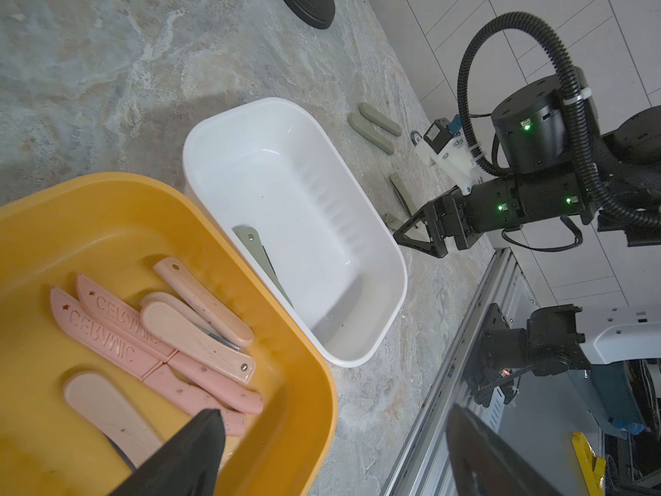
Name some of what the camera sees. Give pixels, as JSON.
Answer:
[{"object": "ribbed black hose", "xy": [520, 22]}]

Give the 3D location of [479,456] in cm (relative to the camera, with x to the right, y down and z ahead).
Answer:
(3.9, 5.0, 6.9)

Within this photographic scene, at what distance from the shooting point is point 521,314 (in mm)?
591

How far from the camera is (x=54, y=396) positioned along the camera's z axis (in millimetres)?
179

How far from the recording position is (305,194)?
0.343m

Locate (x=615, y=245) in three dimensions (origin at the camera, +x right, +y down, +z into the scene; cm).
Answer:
(58.6, -0.5, 54.7)

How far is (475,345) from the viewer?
1.507 feet

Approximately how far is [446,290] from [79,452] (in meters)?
0.469

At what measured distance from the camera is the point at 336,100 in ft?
1.426

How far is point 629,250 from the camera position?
53.8 centimetres

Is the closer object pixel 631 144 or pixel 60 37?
pixel 631 144

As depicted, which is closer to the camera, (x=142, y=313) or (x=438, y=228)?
(x=142, y=313)

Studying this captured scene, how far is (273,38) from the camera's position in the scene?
0.391 m

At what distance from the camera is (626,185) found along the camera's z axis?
21.3 cm

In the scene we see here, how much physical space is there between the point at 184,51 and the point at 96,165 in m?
0.156

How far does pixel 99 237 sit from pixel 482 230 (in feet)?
1.159

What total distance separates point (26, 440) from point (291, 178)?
285 mm

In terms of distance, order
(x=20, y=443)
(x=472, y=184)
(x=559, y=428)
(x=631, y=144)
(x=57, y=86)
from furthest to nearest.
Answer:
(x=559, y=428)
(x=472, y=184)
(x=57, y=86)
(x=631, y=144)
(x=20, y=443)
